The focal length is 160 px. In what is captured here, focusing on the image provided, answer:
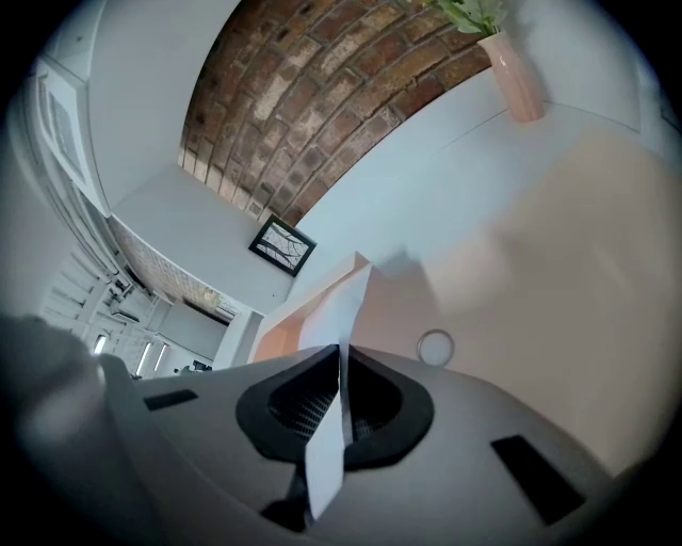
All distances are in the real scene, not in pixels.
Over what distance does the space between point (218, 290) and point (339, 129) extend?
1.485 feet

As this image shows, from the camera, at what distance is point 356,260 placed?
0.144 m

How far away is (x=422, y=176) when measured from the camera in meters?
0.240

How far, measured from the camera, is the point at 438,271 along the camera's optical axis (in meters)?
0.136

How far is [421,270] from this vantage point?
15.2 centimetres

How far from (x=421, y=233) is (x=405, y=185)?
14.6cm

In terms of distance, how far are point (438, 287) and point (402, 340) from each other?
0.184ft

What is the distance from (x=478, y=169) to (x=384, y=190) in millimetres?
195

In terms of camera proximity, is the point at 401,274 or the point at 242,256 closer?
the point at 401,274

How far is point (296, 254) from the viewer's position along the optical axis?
451 mm

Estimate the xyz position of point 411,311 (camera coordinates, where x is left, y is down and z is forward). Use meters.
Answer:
(-0.063, 0.039, 0.136)

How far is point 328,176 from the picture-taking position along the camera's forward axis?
392 millimetres

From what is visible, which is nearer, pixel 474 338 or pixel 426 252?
pixel 474 338

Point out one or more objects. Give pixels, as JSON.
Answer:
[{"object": "paper", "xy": [346, 310]}, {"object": "small metal ring", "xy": [436, 347]}]

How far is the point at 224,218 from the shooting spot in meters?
0.376

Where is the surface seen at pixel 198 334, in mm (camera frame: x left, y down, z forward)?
(1755, 804, 1519)

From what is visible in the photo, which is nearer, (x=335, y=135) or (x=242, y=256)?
(x=335, y=135)

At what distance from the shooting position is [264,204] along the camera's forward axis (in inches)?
18.96
